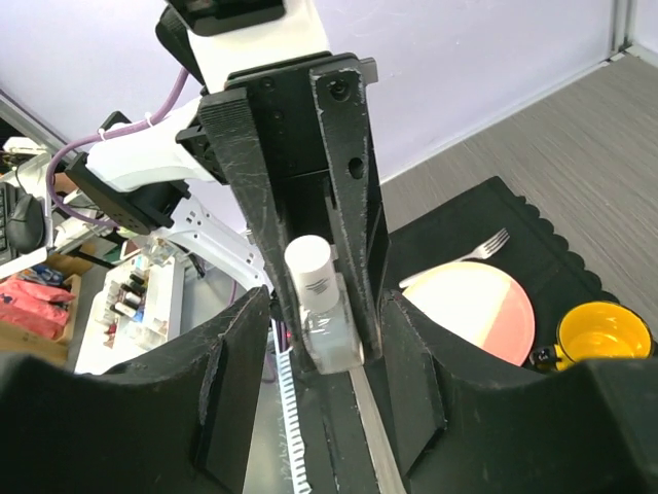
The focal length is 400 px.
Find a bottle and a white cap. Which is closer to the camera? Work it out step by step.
Bottle: pixel (332, 342), depth ≈ 16.3 cm
White cap: pixel (309, 261), depth ≈ 14.2 cm
Depths: 14.2 < 16.3
Closer to the camera: white cap
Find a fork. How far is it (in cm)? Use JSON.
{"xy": [495, 244], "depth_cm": 65.2}
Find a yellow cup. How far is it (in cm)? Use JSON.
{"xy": [597, 329], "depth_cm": 49.5}
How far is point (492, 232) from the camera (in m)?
0.670
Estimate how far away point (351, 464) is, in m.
0.571
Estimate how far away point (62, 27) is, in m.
0.598
